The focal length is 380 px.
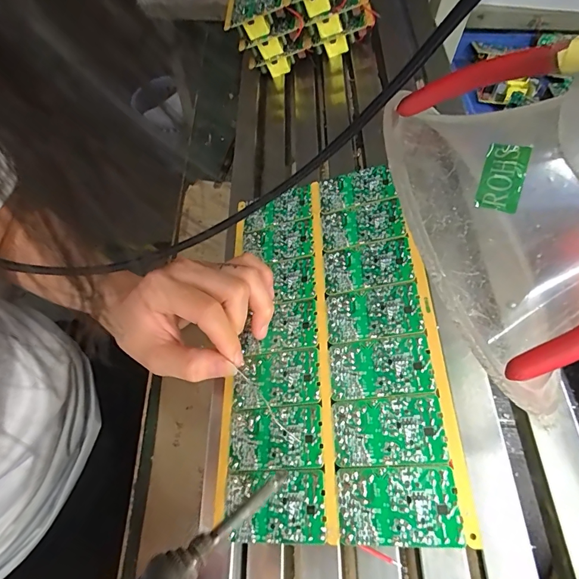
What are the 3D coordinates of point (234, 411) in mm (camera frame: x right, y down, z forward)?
(-38, 83, 262)

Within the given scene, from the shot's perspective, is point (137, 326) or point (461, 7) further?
point (137, 326)

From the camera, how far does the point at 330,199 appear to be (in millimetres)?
320

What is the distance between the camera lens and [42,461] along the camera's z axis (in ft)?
1.268

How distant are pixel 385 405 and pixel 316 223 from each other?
153 mm

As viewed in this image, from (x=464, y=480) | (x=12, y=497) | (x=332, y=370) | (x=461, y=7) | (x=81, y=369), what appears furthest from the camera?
(x=81, y=369)

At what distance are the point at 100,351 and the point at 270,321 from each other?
37.9 cm

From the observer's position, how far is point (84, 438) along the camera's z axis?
444mm

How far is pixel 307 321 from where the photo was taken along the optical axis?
0.897 ft

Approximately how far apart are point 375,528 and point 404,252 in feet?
0.560

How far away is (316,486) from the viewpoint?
8.76 inches

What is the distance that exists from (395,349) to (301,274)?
9.2cm

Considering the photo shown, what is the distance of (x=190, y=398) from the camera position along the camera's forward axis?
32.8 centimetres

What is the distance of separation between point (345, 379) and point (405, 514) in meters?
0.079

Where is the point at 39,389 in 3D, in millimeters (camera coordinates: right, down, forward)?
(-251, 100, 386)

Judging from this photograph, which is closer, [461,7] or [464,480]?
[461,7]

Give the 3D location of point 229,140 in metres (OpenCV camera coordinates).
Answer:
(-0.077, -0.191, 0.491)

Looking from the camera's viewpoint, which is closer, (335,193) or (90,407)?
(335,193)

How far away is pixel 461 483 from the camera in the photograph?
0.199 meters

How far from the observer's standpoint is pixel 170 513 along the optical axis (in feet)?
0.936

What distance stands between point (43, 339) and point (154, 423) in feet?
0.749

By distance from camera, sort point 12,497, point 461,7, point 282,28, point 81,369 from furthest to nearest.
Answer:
point 81,369 > point 282,28 > point 12,497 > point 461,7

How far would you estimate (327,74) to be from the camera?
46.1 cm
